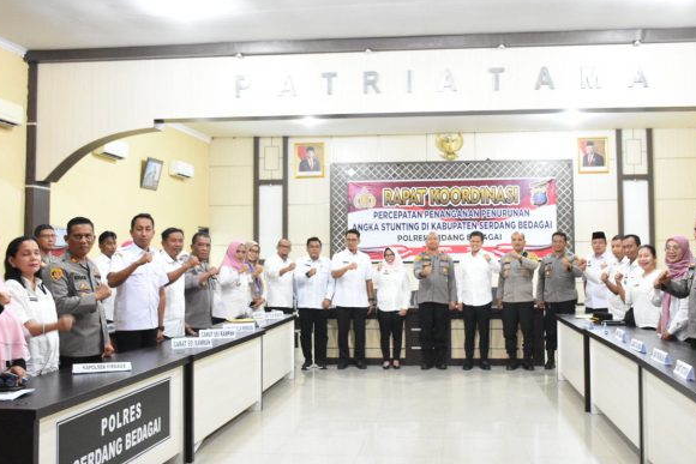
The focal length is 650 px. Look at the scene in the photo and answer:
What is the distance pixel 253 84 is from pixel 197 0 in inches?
36.8

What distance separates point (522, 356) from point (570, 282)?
41.2 inches

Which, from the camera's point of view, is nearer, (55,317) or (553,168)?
(55,317)

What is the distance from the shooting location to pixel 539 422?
15.3 ft

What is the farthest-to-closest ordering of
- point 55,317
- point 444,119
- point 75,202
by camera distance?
1. point 444,119
2. point 75,202
3. point 55,317

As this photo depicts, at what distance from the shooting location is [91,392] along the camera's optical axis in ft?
9.25

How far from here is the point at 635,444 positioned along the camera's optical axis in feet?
12.0

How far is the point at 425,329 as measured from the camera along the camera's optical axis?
711 cm

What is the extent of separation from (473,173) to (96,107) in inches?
201

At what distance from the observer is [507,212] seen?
880 cm

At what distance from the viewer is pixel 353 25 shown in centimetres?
499

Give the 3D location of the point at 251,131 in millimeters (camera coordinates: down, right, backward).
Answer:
(-1444, -1375, -9312)

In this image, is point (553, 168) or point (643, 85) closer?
point (643, 85)

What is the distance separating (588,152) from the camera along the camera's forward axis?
29.0ft

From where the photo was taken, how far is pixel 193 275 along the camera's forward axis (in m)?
5.34

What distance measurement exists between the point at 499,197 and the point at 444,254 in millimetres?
2078

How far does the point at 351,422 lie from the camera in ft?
15.6

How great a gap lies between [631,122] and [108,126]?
21.2ft

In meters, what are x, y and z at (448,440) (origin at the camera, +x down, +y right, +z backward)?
(1.36, 0.65, -4.24)

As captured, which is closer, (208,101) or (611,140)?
(208,101)

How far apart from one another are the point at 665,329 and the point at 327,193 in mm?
5890

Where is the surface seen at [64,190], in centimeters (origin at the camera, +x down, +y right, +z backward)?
(-40, -265, -623)

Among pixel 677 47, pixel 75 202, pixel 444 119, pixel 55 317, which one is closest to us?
pixel 55 317
